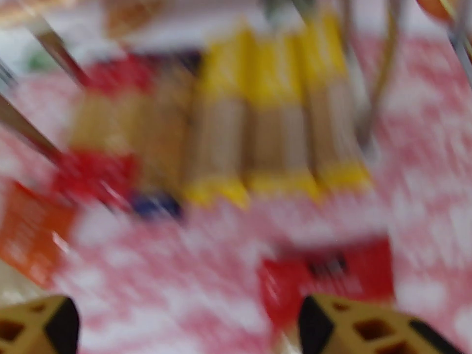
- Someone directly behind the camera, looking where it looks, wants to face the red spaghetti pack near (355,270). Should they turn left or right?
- Right.
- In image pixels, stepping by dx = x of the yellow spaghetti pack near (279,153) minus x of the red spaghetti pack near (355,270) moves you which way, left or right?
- Left.
